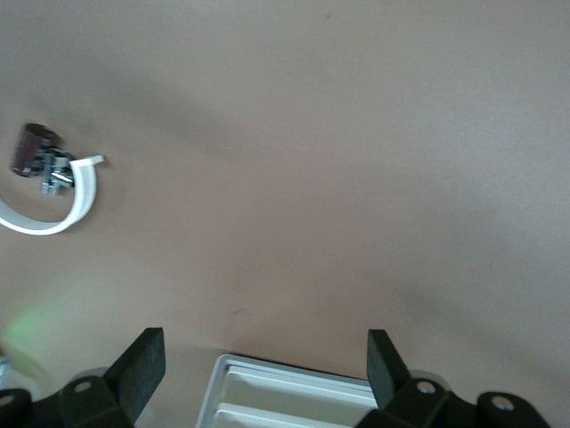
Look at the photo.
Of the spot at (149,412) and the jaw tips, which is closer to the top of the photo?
the jaw tips

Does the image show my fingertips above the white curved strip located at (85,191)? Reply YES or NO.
NO

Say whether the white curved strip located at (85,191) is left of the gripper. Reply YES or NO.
YES

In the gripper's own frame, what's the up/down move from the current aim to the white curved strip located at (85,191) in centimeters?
7.2 cm up

